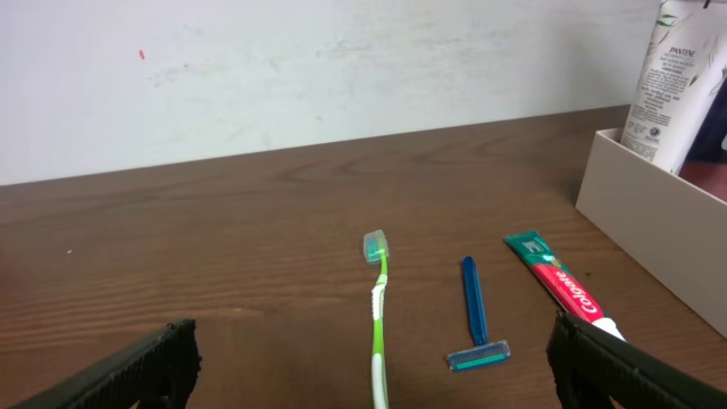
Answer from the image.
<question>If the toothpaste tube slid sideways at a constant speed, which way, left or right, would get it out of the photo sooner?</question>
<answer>right</answer>
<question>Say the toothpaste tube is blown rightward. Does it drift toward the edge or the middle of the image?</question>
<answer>the edge</answer>
